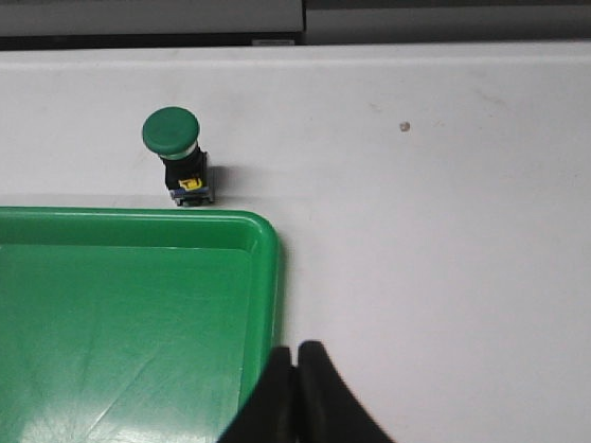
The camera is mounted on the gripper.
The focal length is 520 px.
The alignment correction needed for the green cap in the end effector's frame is 0.084 m left and 0.020 m up.
